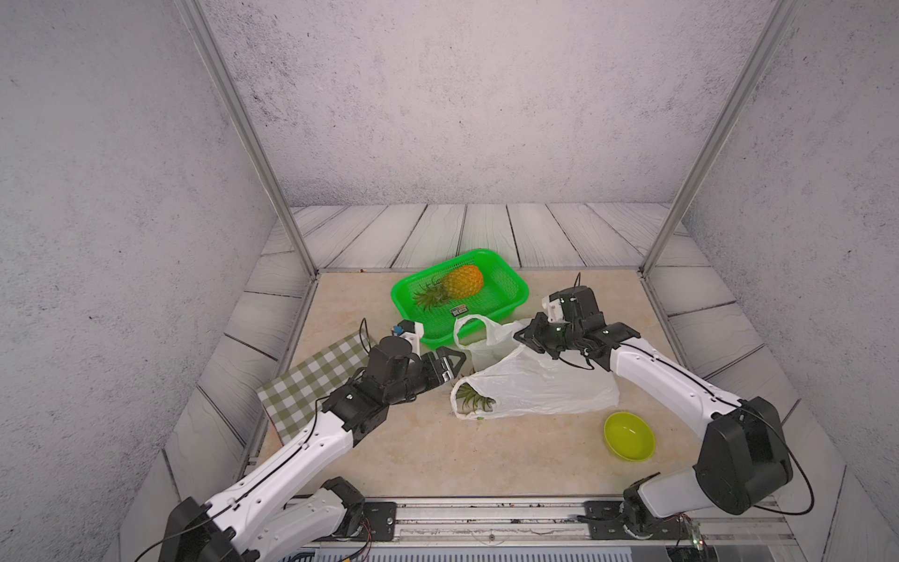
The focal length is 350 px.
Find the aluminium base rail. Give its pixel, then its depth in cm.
(420, 522), 75.9 cm
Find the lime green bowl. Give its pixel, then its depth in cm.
(629, 437), 85.4 cm
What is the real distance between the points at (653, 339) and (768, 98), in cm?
63.6
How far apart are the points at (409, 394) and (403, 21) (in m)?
0.763
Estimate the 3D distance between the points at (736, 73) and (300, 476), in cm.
118.2
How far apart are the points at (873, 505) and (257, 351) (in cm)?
129.6
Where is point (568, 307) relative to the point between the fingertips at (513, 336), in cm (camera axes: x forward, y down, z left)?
-16.4, -7.6, -8.1
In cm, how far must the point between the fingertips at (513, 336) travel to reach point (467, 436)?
27.1
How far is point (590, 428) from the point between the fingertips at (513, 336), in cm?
30.5
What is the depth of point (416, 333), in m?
0.715
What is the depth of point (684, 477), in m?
0.527
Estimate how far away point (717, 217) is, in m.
0.929
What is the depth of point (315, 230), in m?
1.153
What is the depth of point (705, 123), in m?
0.900
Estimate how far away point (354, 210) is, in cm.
109.2
